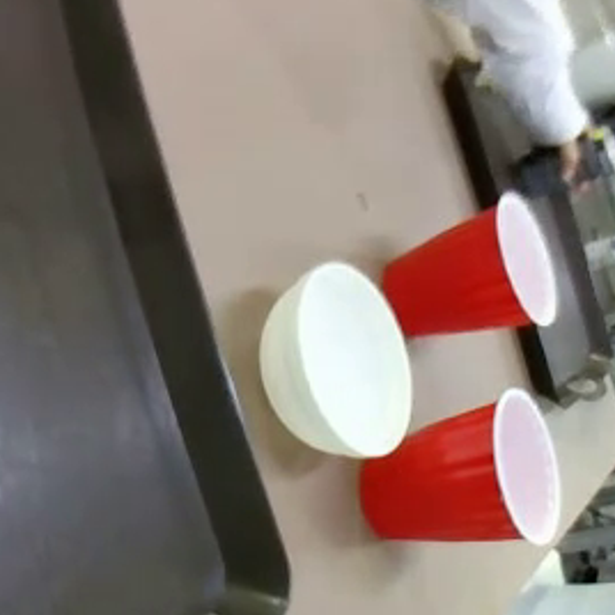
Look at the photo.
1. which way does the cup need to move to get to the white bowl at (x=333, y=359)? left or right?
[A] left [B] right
[A] left
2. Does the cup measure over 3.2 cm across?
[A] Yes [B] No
[A] Yes
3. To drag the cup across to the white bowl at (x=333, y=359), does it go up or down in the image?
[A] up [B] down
[A] up
